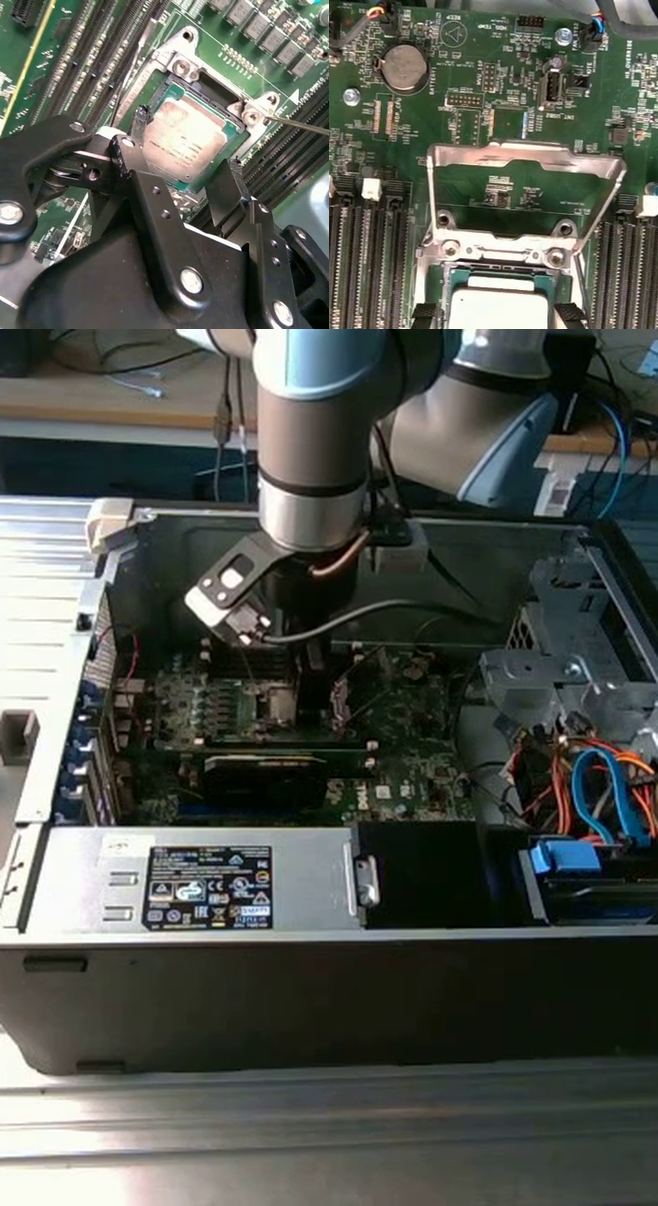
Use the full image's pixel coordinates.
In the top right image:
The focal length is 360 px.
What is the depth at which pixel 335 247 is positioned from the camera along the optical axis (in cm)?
15.5

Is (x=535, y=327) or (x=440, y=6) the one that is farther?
(x=440, y=6)

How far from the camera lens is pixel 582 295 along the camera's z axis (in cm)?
16.2

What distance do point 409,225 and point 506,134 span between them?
60 mm

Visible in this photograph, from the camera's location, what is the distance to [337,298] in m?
0.156

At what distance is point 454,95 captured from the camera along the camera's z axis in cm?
16.4

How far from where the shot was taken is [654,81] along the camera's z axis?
170 millimetres

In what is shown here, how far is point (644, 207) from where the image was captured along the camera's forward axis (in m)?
0.148

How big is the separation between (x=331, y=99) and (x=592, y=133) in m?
0.121

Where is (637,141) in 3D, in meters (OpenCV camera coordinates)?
(0.066, -0.010, 0.168)

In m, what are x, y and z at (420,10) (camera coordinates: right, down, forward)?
(-0.034, -0.071, 0.165)

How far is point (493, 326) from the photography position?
6.02 inches

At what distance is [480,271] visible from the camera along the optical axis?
0.156 m

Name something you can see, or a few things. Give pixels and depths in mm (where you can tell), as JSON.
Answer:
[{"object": "round coin battery", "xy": [402, 67], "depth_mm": 158}, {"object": "green circuit board", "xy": [484, 90], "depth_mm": 165}, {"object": "cpu cover", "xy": [522, 155]}]

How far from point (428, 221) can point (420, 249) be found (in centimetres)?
1.3

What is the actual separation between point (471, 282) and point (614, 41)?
0.127m
